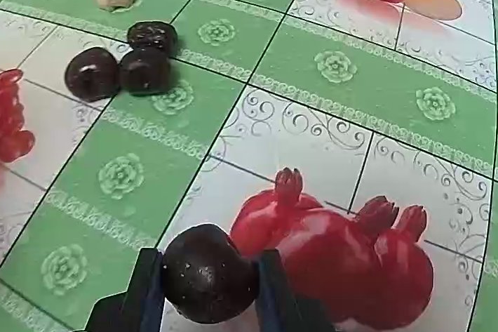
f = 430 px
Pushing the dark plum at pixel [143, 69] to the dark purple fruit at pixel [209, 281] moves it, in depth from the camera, closer
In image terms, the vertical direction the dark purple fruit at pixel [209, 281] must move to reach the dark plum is up.
